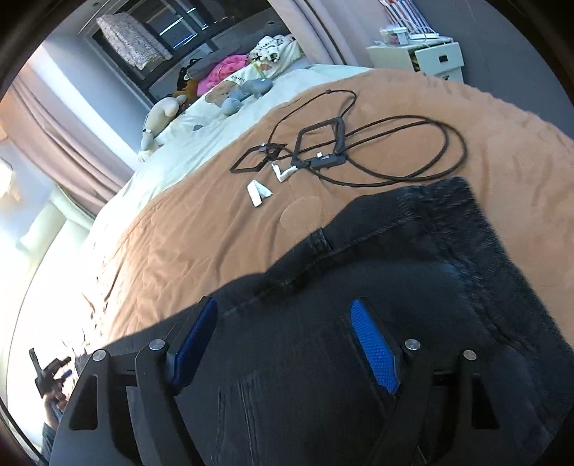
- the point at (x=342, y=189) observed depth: 26.0 centimetres
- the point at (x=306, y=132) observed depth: 36.1 centimetres
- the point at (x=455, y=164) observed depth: 19.0 centimetres
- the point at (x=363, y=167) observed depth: 25.5 centimetres
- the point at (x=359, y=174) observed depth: 25.8 centimetres
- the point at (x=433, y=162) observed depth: 20.5 centimetres
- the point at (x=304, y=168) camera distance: 31.6 centimetres
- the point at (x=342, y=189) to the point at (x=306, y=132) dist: 16.5 centimetres
